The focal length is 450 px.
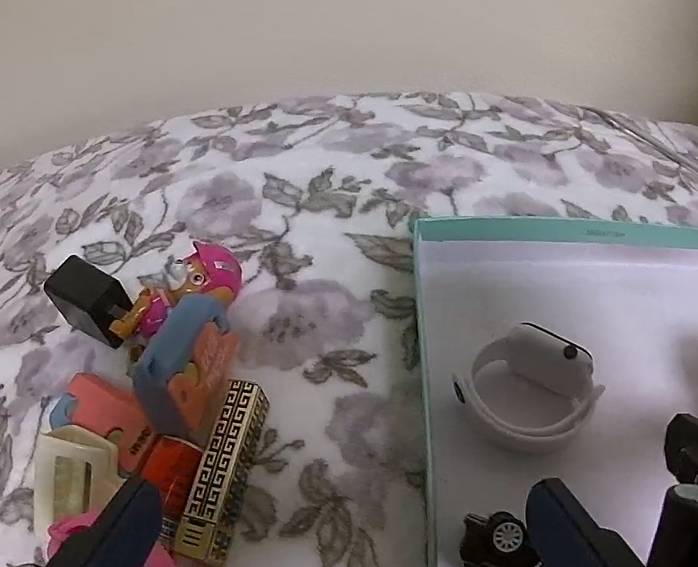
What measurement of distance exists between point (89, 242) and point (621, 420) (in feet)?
1.220

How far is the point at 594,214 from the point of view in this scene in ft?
0.891

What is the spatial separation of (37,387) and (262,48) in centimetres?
37.4

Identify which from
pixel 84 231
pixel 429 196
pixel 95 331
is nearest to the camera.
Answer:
pixel 95 331

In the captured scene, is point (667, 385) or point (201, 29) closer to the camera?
point (667, 385)

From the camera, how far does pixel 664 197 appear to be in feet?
0.931

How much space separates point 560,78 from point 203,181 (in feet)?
1.196

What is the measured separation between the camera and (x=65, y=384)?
219 millimetres

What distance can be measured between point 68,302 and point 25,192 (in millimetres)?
321

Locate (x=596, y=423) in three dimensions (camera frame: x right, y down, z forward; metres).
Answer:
(0.111, 0.058, 0.170)

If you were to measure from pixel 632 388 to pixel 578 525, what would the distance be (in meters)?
0.133

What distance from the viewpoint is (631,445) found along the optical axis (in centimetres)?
16.0

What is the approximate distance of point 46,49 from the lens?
403 millimetres

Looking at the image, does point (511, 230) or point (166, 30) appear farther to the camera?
point (166, 30)

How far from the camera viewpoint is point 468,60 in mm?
403

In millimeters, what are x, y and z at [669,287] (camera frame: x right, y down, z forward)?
(192, -6, 220)

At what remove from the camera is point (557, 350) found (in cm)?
16.2

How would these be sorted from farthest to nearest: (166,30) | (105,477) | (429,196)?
(166,30) > (429,196) > (105,477)

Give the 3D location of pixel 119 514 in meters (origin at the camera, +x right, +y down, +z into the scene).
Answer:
(-0.052, 0.050, 0.080)

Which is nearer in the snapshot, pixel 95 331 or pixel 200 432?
pixel 200 432

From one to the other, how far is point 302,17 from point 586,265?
349mm

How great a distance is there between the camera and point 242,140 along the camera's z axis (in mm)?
383

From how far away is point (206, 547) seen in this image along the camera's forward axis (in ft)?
0.450
